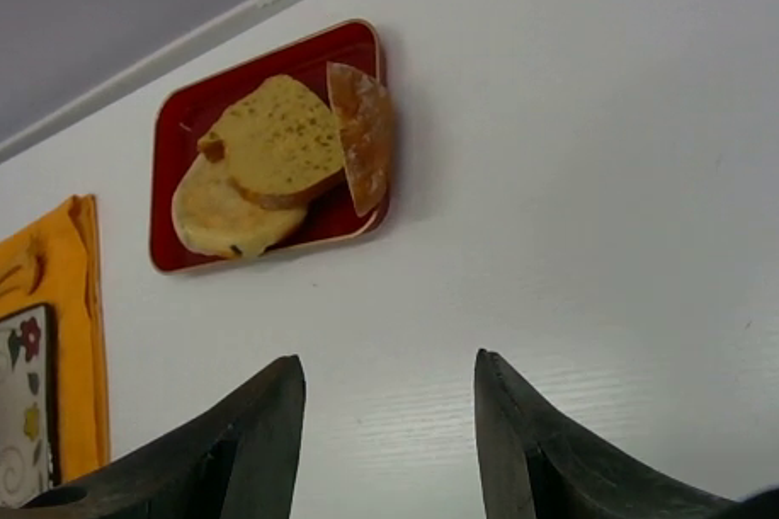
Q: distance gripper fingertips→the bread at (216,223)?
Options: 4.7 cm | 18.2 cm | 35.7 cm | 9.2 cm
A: 35.7 cm
